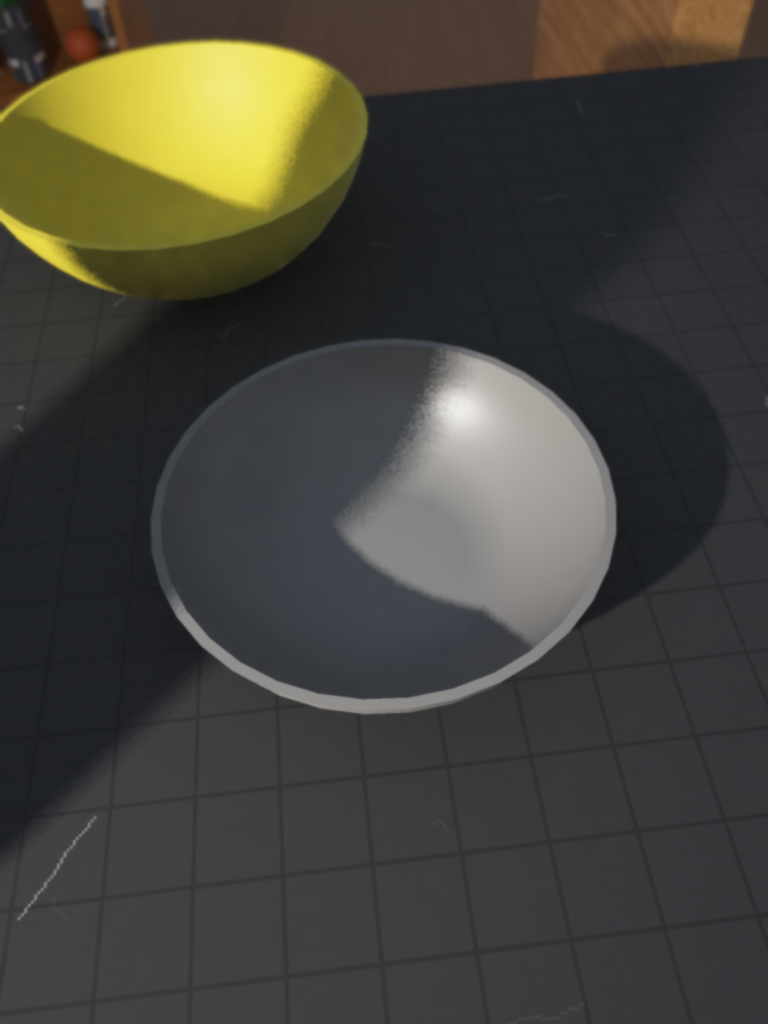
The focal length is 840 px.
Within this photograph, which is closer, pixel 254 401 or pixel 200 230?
pixel 254 401

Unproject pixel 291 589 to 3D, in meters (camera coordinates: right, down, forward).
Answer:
(-0.031, 0.026, 0.278)

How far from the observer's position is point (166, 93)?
41.5 cm

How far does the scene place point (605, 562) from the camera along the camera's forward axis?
0.238 m

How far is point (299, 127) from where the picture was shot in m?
0.406

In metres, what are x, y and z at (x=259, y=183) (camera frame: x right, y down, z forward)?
(-0.062, -0.163, 0.419)

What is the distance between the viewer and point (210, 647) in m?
0.228

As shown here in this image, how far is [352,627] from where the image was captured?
0.882 ft

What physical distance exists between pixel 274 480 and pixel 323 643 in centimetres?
6.5

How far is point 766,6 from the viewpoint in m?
2.560

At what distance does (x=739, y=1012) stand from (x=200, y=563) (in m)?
0.188

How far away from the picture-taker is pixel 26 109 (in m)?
0.381

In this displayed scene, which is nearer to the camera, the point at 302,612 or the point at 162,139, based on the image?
the point at 302,612

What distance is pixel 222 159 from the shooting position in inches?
16.68

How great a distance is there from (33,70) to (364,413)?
164.4cm

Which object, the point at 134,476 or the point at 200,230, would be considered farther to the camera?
the point at 200,230

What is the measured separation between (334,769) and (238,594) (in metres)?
0.063
